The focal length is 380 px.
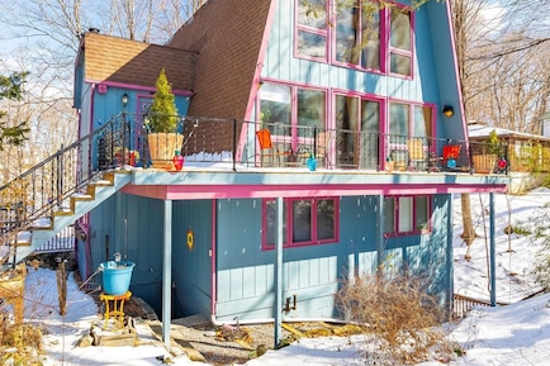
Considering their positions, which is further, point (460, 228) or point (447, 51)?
point (460, 228)

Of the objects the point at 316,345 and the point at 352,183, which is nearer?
the point at 316,345

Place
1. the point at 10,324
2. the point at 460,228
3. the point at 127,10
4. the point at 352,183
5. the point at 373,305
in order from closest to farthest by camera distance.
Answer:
the point at 10,324, the point at 373,305, the point at 352,183, the point at 460,228, the point at 127,10

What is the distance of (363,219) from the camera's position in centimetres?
1065

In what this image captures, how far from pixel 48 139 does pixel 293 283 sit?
28258mm

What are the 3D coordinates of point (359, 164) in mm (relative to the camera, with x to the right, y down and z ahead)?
(1998, -470, 9573)

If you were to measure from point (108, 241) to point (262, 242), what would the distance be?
14.1 ft

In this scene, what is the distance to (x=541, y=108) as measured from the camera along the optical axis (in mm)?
37561

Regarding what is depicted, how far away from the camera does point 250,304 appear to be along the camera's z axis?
863 centimetres

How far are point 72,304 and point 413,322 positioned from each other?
6872mm

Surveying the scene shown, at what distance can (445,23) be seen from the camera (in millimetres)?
11258

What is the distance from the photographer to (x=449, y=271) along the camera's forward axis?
11.7 meters

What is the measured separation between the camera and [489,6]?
10.5 meters

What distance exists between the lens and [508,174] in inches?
462

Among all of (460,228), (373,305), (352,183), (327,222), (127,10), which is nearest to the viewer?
(373,305)

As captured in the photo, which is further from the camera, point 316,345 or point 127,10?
point 127,10

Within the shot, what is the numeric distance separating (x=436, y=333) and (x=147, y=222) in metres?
7.14

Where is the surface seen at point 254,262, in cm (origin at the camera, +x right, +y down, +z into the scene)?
(-51, 180, 872)

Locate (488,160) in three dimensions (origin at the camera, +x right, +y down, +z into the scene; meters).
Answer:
(5.61, -0.62, 10.87)

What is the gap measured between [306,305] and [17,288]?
6.31 m

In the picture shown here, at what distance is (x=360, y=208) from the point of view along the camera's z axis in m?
10.6

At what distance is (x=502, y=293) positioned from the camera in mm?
13255

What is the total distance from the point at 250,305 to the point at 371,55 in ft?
23.5
